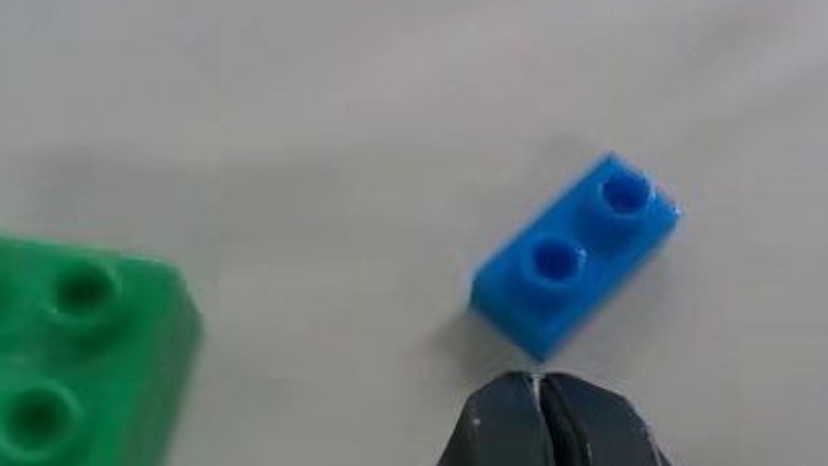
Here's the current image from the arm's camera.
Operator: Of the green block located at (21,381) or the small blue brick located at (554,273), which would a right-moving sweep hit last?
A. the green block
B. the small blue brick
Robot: B. the small blue brick
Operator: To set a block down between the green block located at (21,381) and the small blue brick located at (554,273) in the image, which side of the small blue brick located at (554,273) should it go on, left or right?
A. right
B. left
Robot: B. left
